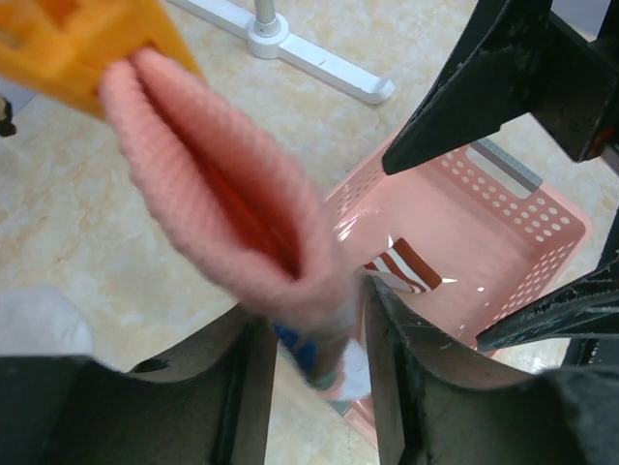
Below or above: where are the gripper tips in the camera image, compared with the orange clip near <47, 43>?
The gripper tips appear below the orange clip near <47, 43> in the camera image.
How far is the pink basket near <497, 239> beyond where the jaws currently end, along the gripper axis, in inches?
8.7 in along the approach axis.
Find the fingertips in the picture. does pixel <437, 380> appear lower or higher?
In the picture, pixel <437, 380> appears lower than the fingertips.
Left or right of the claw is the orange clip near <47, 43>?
Left, I think.
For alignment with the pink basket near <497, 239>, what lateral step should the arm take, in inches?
Something like 7.9 in right.
